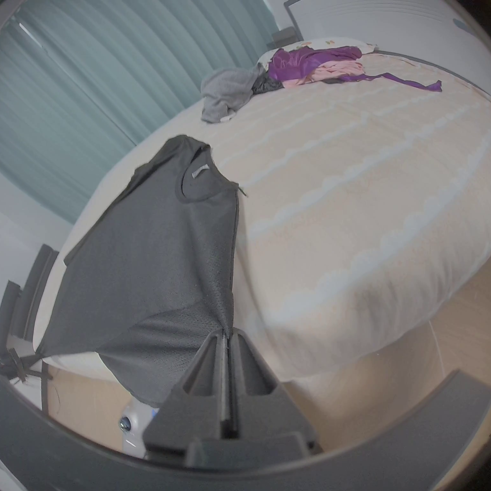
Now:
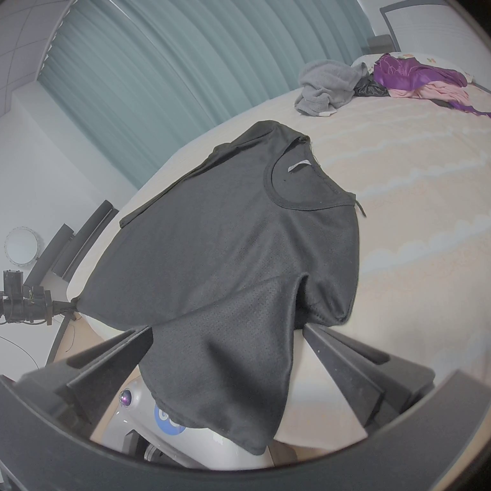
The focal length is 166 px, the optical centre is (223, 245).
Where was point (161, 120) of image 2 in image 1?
[83, 148]
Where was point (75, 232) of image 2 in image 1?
[22, 287]
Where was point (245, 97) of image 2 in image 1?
[162, 111]
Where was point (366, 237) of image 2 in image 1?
[248, 212]
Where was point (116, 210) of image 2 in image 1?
[57, 252]
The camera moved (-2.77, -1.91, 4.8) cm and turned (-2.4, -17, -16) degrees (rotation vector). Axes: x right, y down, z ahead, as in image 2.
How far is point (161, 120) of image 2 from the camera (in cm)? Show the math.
In image 1: (83, 148)
Lens distortion: too large to triangulate
Depth ≈ 147.3 cm
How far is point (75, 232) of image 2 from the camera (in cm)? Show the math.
In image 1: (22, 287)
Lens distortion: too large to triangulate
Depth ≈ 168.5 cm
